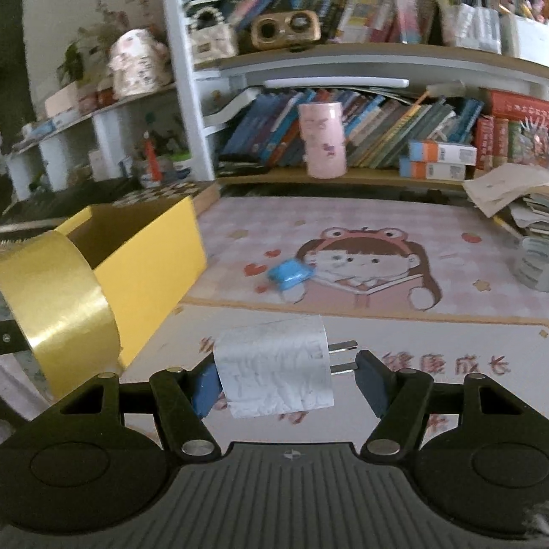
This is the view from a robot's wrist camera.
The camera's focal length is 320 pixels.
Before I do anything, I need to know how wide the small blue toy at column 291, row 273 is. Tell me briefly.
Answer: I'd put it at 34 mm.
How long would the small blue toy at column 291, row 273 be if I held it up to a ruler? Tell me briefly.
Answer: It measures roughly 49 mm.
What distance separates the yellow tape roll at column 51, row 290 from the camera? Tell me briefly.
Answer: Somewhere near 123 mm.
